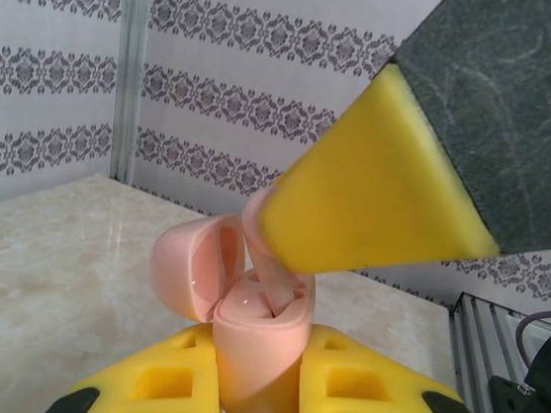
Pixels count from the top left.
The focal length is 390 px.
1. Compute the depth of pixel column 280, row 389 in camera coordinates. Answer in cm. Number only.
7.7
2. i need the depth for pixel column 150, row 148
Answer in cm. Number only.
83.1
3. Find the distance between pixel column 267, row 283 and the camera. Answer in cm. Number only.
8.4
